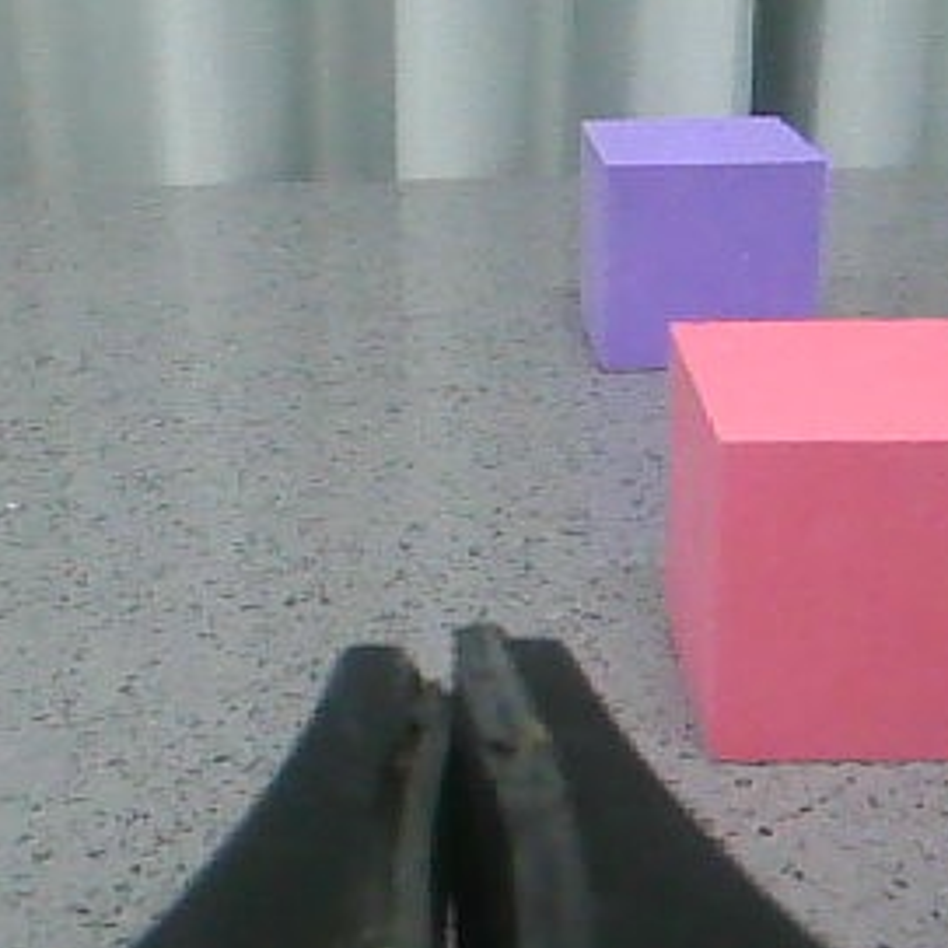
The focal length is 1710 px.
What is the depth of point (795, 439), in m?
0.276
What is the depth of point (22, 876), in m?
0.270
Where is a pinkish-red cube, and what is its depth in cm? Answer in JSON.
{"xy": [879, 477], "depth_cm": 27.7}
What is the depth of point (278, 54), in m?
0.693
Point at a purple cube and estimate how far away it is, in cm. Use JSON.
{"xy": [701, 208], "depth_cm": 46.7}
